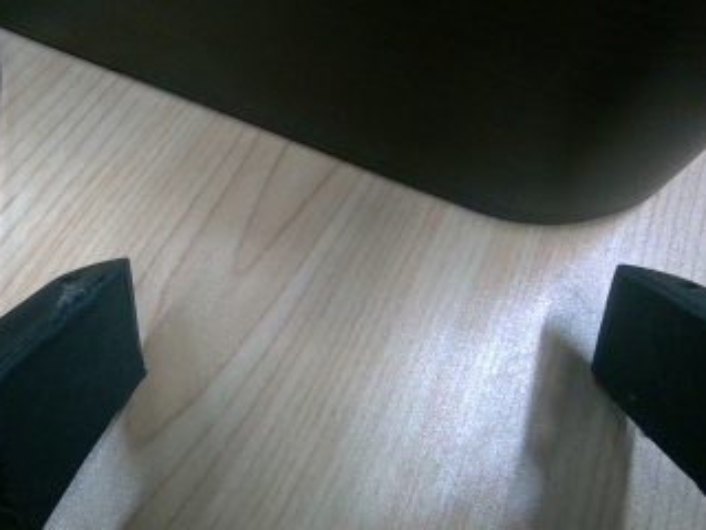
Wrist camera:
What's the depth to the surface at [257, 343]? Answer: ~9.6 centimeters
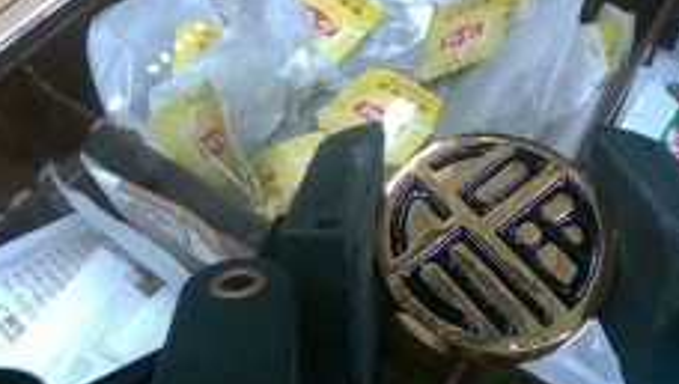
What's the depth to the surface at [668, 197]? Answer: ~7.6 centimeters
